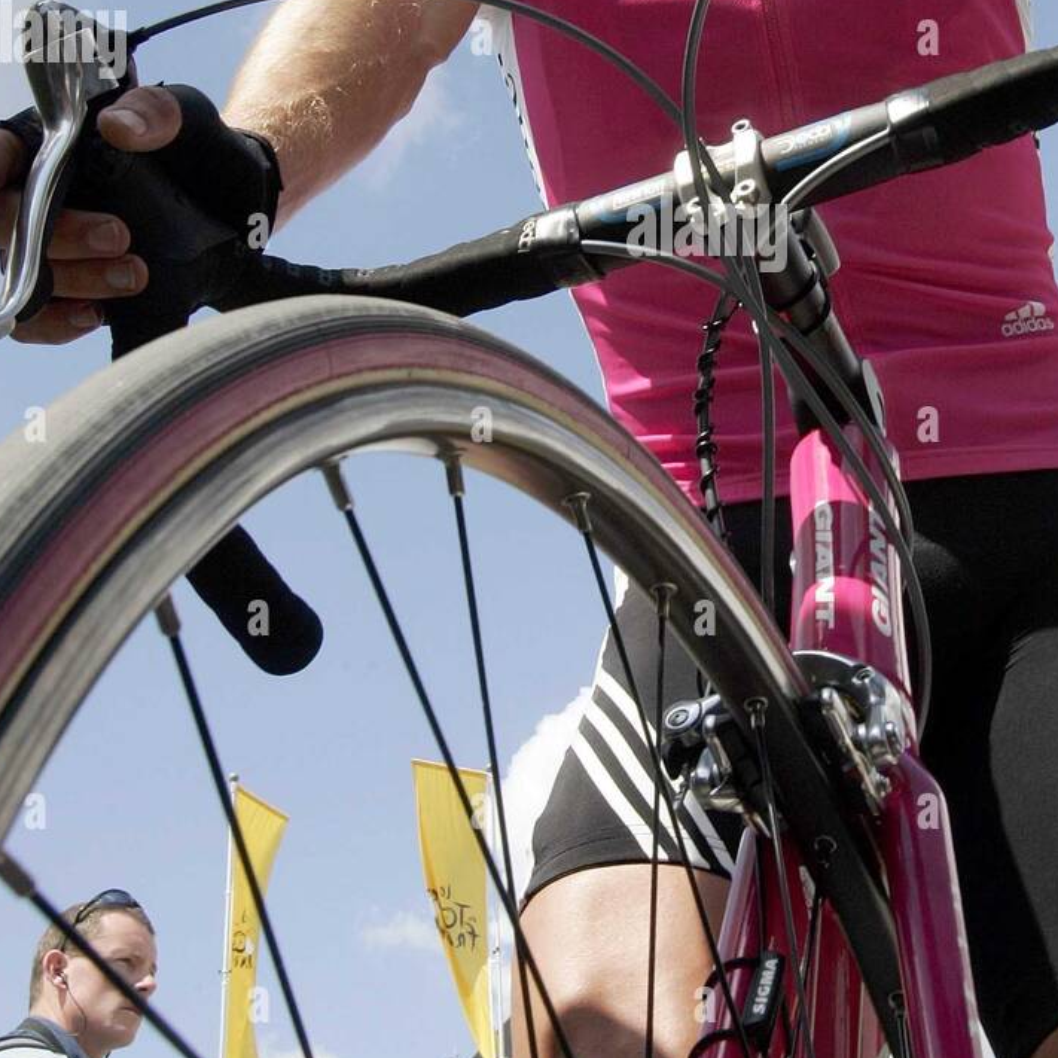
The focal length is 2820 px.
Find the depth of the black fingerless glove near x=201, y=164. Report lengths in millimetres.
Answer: From where the picture was taken, the black fingerless glove near x=201, y=164 is about 1298 mm away.
